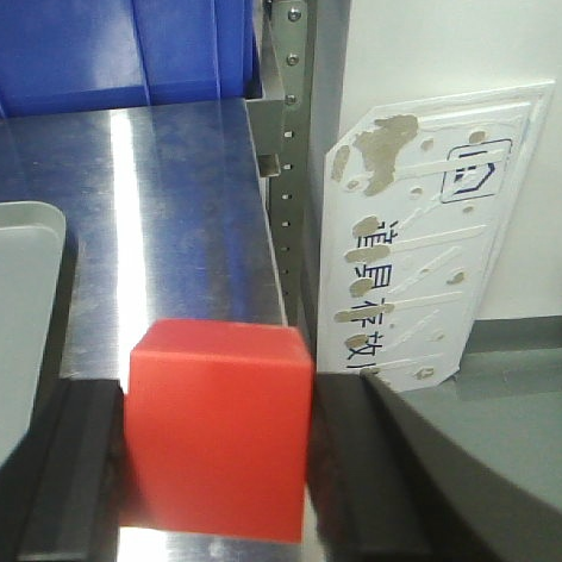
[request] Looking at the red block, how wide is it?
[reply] roughly 31 mm
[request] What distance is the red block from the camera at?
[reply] I'd say 101 mm.
